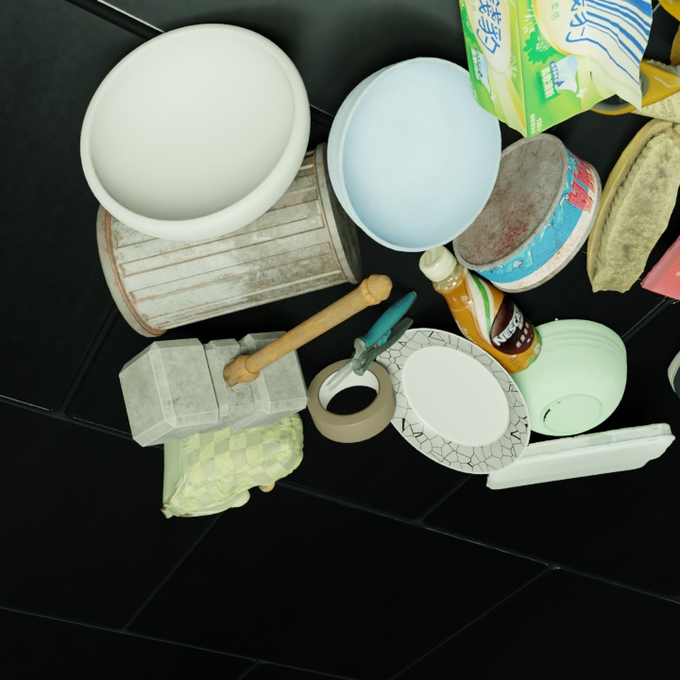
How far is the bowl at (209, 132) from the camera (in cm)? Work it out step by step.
Endpoints: (79, 136), (309, 135)
Physical span ≈ 17.7 cm
Span in pixels = √((309 − 79)² + (136 − 135)²) = 230 px
Focal length ≈ 870 px
Distance from the camera = focal length × physical span / span in pixels = 870 × 17.7 / 230 = 67.0 cm
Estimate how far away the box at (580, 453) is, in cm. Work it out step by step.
Endpoints: (492, 471), (669, 445)
Physical span ≈ 21.4 cm
Span in pixels = √((669 − 492)² + (471 − 445)²) = 179 px
Distance from the camera = focal length × physical span / span in pixels = 870 × 21.4 / 179 = 104.0 cm
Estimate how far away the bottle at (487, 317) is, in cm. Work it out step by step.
Endpoints: (423, 253), (532, 362)
Physical span ≈ 15.4 cm
Span in pixels = √((532 − 423)² + (362 − 253)²) = 154 px
Distance from the camera = focal length × physical span / span in pixels = 870 × 15.4 / 154 = 87.0 cm
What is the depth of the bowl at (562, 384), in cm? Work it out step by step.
Endpoints: (569, 319), (569, 436)
Physical span ≈ 12.8 cm
Span in pixels = 436 − 319 = 117 px
Distance from the camera = focal length × physical span / span in pixels = 870 × 12.8 / 117 = 95.2 cm
